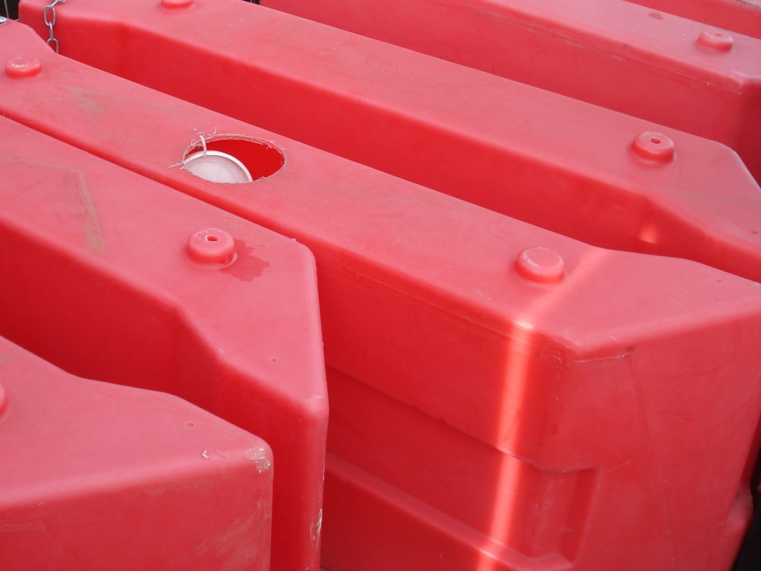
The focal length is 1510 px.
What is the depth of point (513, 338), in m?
1.95
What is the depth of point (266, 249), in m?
2.05
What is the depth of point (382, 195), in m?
2.15
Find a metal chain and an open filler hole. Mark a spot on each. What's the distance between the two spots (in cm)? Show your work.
Metal chain: at (52, 15), depth ≈ 260.7 cm
Open filler hole: at (233, 158), depth ≈ 224.9 cm
Offset across the image ≈ 40.6 cm
Depth offset = 260.7 - 224.9 = 35.8 cm
Distance = √(offset across the image² + depth offset²) = √(40.6² + 35.8²) = 54.1 cm
